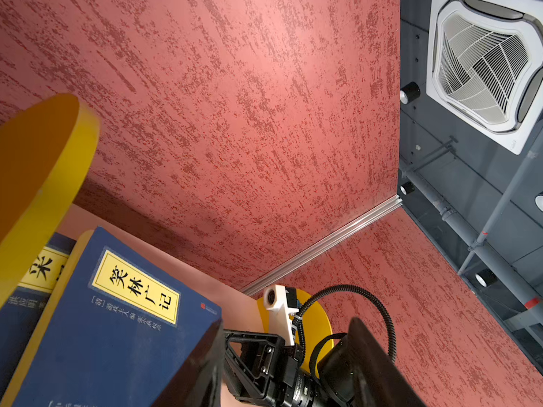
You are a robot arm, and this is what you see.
> Which direction and how far sideways to align the fingertips with the book at (x=124, y=323)?
left by 130 millimetres
> Is the yellow label at (x=122, y=280) at a distance of less than 300 millimetres from the tips of the gripper fingers?
yes
